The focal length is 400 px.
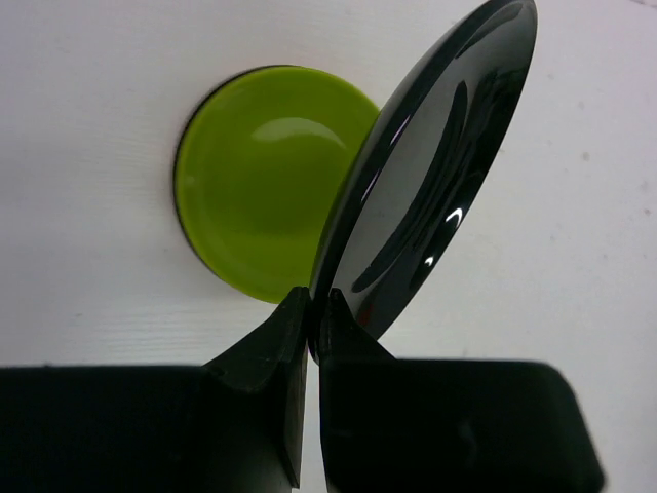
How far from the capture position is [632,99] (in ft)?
1.251

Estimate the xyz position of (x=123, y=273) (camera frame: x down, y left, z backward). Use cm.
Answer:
(1.4, 13.4, -25.8)

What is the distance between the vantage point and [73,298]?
0.250 metres

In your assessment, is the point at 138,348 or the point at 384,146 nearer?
the point at 384,146

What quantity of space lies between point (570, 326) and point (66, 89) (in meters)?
0.462

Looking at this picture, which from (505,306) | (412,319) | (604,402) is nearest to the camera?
(412,319)

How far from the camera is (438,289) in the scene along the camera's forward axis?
0.340m

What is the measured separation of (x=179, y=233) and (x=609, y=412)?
19.07 inches

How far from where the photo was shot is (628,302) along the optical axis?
42.4cm

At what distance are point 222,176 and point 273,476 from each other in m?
0.201

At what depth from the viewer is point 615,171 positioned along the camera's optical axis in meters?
0.388

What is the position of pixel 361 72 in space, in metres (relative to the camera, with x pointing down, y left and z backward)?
(-0.130, -0.022, -0.290)

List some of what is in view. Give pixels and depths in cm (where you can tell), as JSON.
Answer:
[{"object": "green plate", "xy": [257, 184], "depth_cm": 25.7}, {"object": "black plate", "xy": [441, 175]}]

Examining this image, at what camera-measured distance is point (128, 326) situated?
10.38 inches

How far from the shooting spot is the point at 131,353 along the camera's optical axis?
0.875 ft

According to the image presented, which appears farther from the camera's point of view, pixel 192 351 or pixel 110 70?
pixel 192 351

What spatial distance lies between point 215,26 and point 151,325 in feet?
0.653

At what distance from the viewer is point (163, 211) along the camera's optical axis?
0.260m
